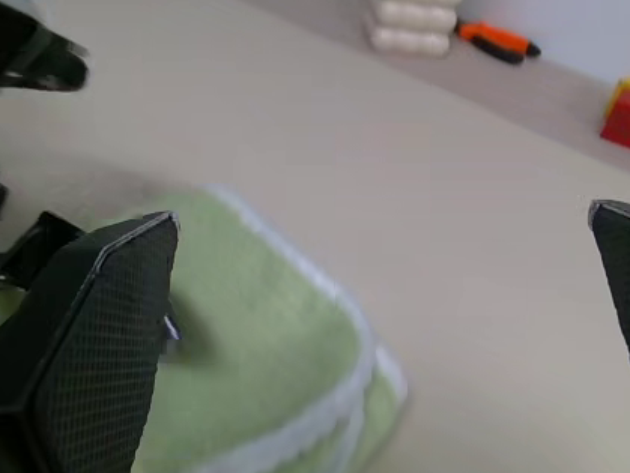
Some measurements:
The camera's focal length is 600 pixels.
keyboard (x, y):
Not found
